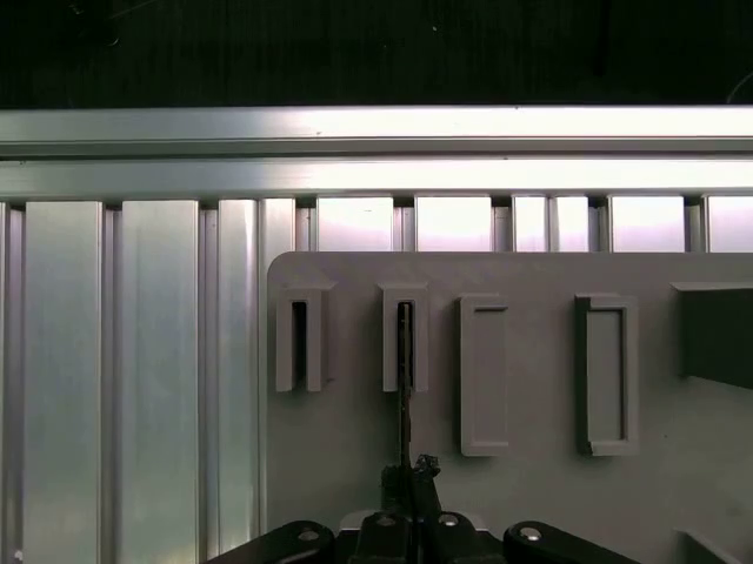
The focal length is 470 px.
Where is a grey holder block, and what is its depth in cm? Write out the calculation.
Position in the image: (605, 317)
Opposite edges: (607, 295), (607, 455)
Size in the image = 455 - 295 = 160 px
Real size ≈ 5.8 cm
Distance from the camera = focal length * real size / size in the image = 470 * 5.8 / 160 = 17.0 cm
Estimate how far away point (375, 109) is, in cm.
18.9
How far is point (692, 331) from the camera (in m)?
0.17
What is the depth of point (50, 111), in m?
0.19
